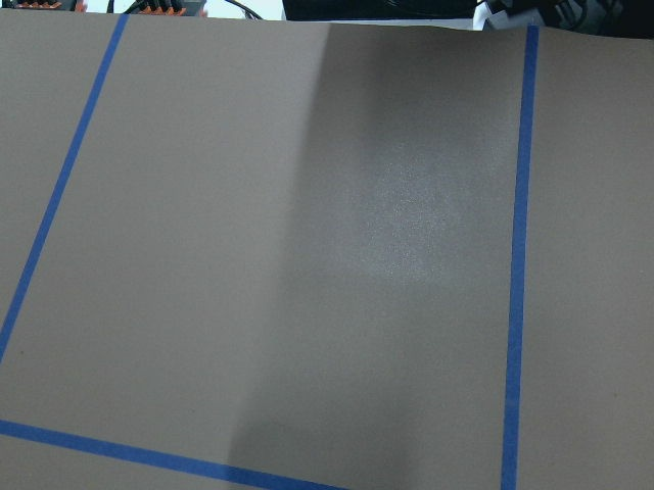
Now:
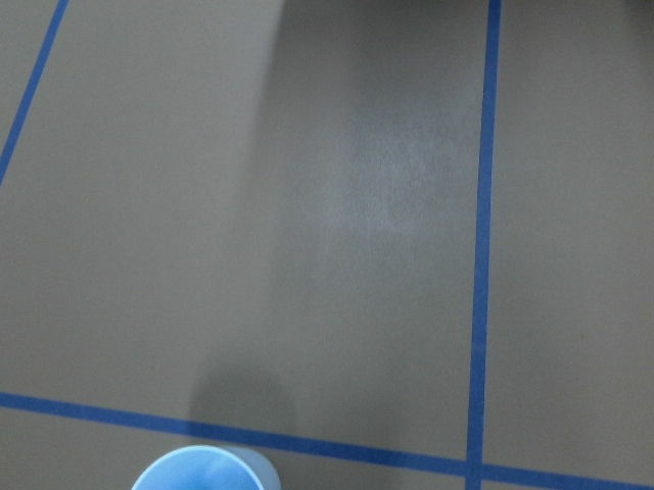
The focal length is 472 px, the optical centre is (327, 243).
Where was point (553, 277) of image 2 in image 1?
[588, 332]
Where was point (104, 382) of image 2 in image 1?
[146, 423]
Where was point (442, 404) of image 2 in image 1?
[477, 458]
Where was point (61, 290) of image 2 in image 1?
[105, 330]
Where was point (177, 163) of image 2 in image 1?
[217, 208]
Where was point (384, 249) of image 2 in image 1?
[420, 299]
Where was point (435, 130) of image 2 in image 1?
[471, 180]
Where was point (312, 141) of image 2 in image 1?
[348, 188]
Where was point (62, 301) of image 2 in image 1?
[106, 342]
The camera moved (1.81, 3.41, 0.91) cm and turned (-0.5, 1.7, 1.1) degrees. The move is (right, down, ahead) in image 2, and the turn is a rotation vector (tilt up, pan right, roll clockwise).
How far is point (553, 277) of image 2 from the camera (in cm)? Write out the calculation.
Match in image 1: (588, 332)
Lens distortion: small
With the camera's turn undone = (588, 332) rotated by (0.5, -1.7, -1.1) degrees = (571, 322)
Disparity in y = 322 - 277 = 45 px
Pixels from centre = 322 - 243 = 79 px
Depth = (focal length * move down - pixels from centre * move ahead) / disparity = (472 * 3.41 - 79 * 0.91) / 45 = (1609.52 - 71.89) / 45 = 1537.63 / 45 = 34.2 cm
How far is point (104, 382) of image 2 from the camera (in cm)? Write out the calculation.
Match in image 1: (146, 423)
Lens distortion: small
With the camera's turn undone = (146, 423) rotated by (0.5, -1.7, -1.1) degrees = (134, 424)
Disparity in y = 424 - 382 = 42 px
Pixels from centre = 424 - 243 = 181 px
Depth = (focal length * move down - pixels from centre * move ahead) / disparity = (472 * 3.41 - 181 * 0.91) / 42 = (1609.52 - 164.71) / 42 = 1444.81 / 42 = 34.4 cm
